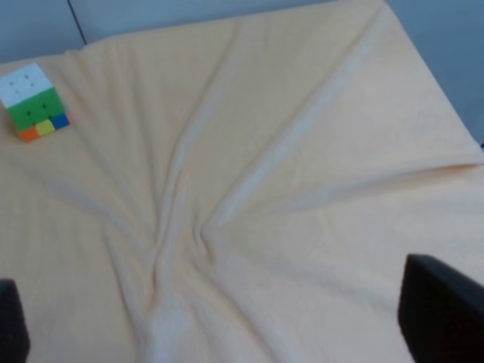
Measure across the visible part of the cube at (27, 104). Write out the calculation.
Actual span ~ 5.4 cm
Edge pixels: (8, 114), (55, 90)
Span in pixels = sqrt((55 - 8)**2 + (114 - 90)**2) = 53 px
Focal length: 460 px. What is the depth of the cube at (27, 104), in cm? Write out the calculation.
Depth = focal length * actual span / span in pixels = 460 * 5.4 / 53 = 46.9 cm
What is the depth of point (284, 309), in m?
0.39
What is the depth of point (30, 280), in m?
0.42
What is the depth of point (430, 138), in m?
0.49
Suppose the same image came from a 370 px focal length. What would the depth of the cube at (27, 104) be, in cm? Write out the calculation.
Depth = focal length * actual span / span in pixels = 370 * 5.4 / 53 = 37.7 cm
